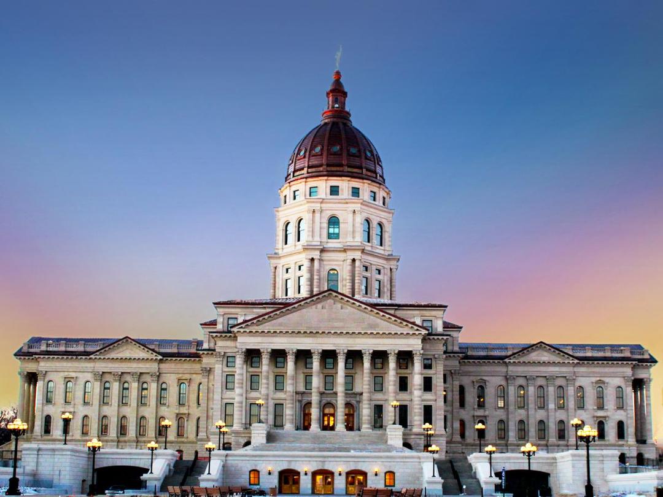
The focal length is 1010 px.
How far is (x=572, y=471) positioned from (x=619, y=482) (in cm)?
418

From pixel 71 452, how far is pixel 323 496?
1953 centimetres

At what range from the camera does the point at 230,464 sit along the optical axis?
79.9 m

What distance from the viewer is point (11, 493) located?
58.9 meters

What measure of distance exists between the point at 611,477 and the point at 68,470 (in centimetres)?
4086

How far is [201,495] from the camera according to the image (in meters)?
66.1

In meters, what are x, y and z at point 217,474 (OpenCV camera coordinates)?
(-8.79, 17.37, 77.62)

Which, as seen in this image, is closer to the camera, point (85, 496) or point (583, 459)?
point (85, 496)

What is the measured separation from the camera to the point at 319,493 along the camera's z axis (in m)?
79.8

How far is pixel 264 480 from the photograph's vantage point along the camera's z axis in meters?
79.7

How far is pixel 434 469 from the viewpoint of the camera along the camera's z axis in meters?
78.1

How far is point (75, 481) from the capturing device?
3046 inches

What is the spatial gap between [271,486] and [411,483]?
11.1m

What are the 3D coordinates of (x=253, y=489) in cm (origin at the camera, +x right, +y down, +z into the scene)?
(-568, 1752, 7331)

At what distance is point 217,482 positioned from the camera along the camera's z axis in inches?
3044

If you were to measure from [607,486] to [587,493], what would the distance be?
20.9 metres

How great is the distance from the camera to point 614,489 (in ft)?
245

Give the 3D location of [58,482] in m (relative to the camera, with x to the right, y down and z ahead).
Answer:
(-20.54, 17.59, 75.94)

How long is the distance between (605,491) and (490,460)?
9.09 metres

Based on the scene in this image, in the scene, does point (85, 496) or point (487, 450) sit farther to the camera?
point (487, 450)
